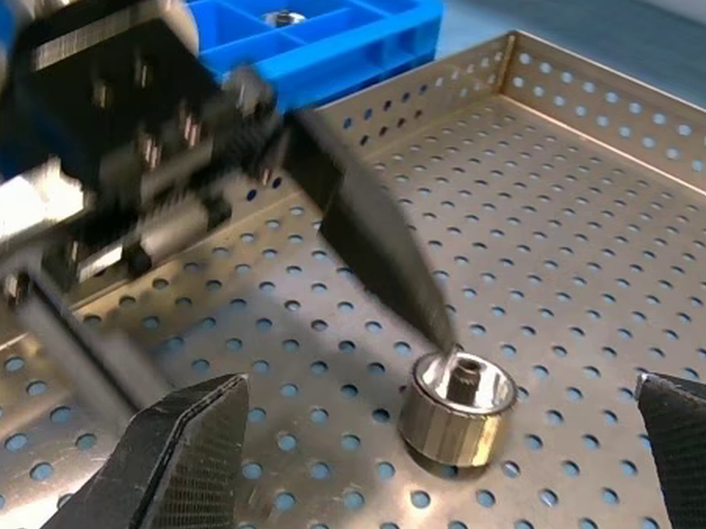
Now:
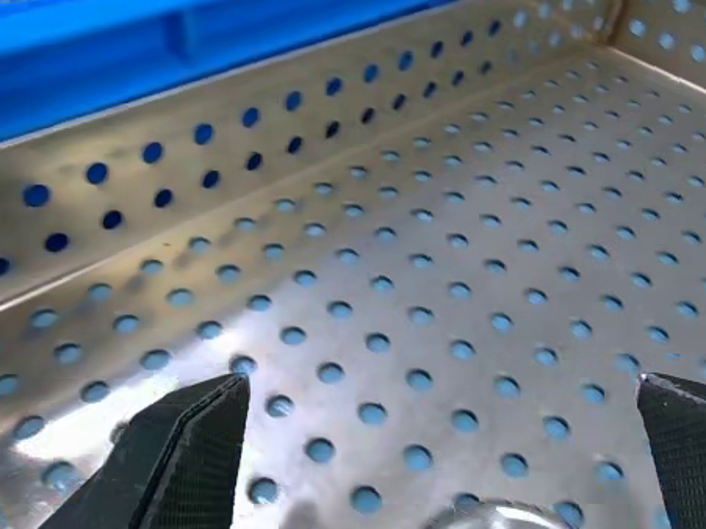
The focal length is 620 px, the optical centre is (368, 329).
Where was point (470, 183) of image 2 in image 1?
[415, 193]
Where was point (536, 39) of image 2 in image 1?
[451, 94]
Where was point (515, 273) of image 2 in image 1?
[448, 248]
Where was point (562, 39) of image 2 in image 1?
[469, 92]
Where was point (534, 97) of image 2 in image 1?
[451, 133]
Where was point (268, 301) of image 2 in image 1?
[299, 270]
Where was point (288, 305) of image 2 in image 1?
[312, 272]
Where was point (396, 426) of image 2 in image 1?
[388, 335]
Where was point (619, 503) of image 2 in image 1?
[515, 366]
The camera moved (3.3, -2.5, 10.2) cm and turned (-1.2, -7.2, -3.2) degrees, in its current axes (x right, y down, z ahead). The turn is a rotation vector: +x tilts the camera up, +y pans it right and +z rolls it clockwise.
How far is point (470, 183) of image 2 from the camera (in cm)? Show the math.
Match in image 1: (415, 193)
Lens distortion: small
Corrected for the turn = (415, 193) rotated by (1.2, 7.2, 3.2) degrees = (503, 182)
Shift in x = 503 - 470 = 33 px
Pixels from centre = 503 - 368 = 135 px
Depth = (focal length * move right - pixels from centre * move ahead) / shift = (620 * 3.3 - 135 * 10.2) / 33 = (2046 - 1377) / 33 = 669 / 33 = 20.3 cm
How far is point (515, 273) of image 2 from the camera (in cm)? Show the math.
Match in image 1: (448, 248)
Lens distortion: small
Corrected for the turn = (448, 248) rotated by (1.2, 7.2, 3.2) degrees = (534, 239)
Shift in y = 239 - 273 = -34 px
Pixels from centre = 239 - 329 = -90 px
Depth = (focal length * move down - pixels from centre * move ahead) / shift = (620 * (-2.5) - (-90) * 10.2) / (-34) = (-1550 - (-918)) / (-34) = -632 / (-34) = 18.6 cm
